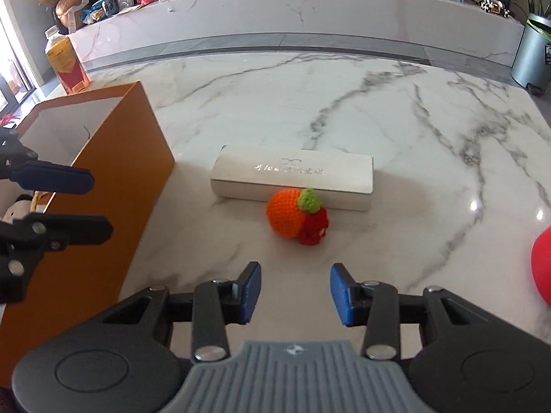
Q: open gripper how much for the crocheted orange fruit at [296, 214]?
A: 4.9 cm
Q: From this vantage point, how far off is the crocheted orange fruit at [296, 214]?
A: 23.2 cm
